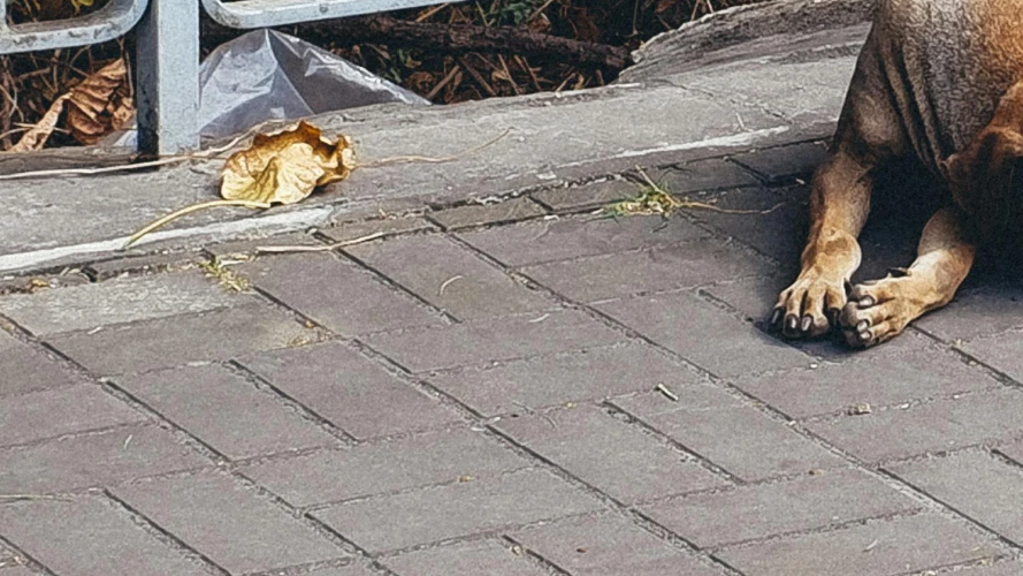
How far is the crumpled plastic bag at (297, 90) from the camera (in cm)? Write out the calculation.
Edge pixels: (199, 136), (426, 99)
Physical span ≈ 38.8 cm
Span in the image = sqrt((426 - 199)^2 + (136 - 99)^2) = 230 px
Focal length ≈ 6780 px
Depth = focal length * physical span / span in the image = 6780 * 38.8 / 230 = 1143.8 cm
